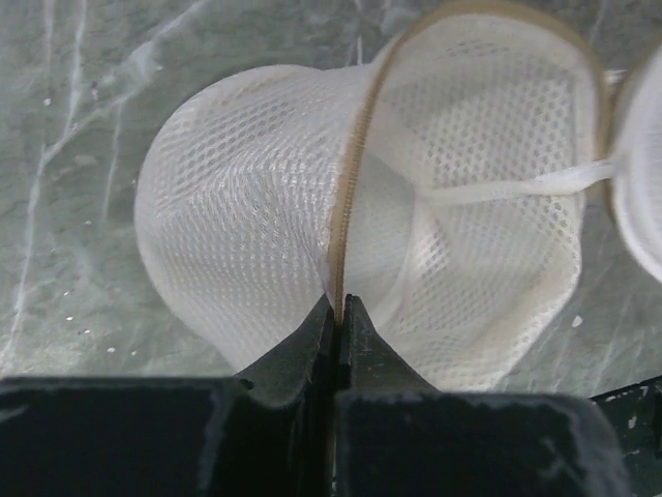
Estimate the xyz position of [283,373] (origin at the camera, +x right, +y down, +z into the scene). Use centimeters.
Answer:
(-0.9, 2.3, 8.3)

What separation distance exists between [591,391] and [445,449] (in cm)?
40.3

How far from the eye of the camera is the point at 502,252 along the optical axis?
0.204 m

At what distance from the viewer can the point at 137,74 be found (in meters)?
0.223

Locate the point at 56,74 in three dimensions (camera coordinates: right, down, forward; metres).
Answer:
(-0.126, -0.080, 0.214)

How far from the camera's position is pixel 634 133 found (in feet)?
0.560

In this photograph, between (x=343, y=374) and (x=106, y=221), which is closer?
(x=343, y=374)

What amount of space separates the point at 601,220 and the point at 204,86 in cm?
29.2

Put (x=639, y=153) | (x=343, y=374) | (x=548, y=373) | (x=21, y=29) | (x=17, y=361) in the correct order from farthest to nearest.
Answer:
(x=548, y=373) → (x=17, y=361) → (x=21, y=29) → (x=639, y=153) → (x=343, y=374)

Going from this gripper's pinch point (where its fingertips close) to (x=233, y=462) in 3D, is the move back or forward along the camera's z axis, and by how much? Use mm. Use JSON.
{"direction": "back", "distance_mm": 112}

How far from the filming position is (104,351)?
0.243m

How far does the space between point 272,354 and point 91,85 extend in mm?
189

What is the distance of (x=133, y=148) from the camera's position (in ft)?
0.749

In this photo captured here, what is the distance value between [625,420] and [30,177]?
18.51 inches

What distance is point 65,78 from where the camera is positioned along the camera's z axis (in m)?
0.215

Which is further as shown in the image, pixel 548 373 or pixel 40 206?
pixel 548 373

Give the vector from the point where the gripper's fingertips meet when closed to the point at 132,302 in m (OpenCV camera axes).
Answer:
(-0.108, 0.010, 0.093)

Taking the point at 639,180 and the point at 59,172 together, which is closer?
the point at 639,180

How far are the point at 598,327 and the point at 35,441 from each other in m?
0.397

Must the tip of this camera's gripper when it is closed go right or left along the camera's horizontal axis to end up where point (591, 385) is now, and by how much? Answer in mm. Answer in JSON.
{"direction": "right", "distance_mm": 213}

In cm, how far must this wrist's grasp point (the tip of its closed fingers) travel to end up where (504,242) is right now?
9.6

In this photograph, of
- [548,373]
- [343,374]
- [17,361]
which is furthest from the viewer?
[548,373]

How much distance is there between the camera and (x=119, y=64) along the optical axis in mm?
220

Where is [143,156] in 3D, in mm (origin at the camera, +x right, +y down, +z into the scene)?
(-94, -46, 230)

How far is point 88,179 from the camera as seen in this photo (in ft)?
0.740

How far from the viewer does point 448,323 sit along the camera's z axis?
200 mm

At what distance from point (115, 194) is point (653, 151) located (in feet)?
0.803
